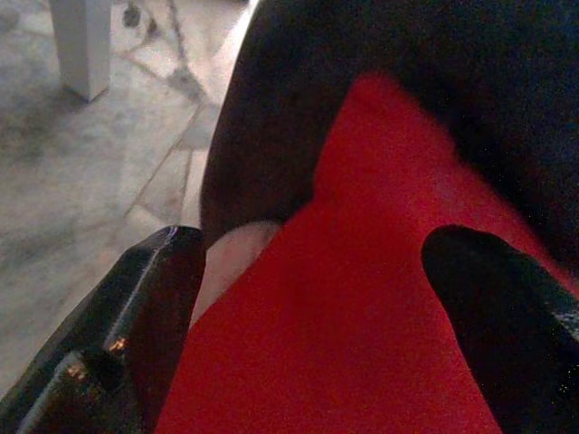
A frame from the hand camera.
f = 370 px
The estimated depth of the spot at [549, 405] from the camera is 5.9 cm.
From the spot at [69, 119] to the spot at [552, 325] it is 65.1 cm.
The distance between the camera and the spot at [197, 157] comes out to 61.2 cm.
